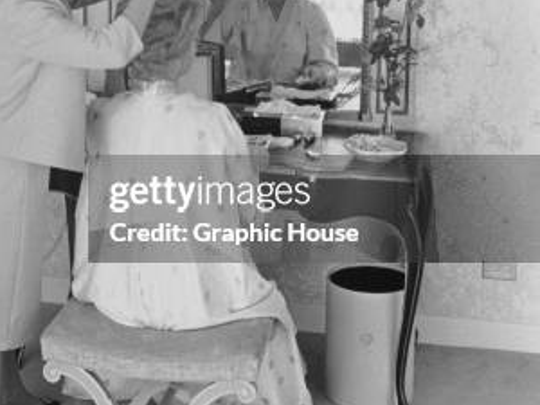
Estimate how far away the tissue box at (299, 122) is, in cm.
391.2
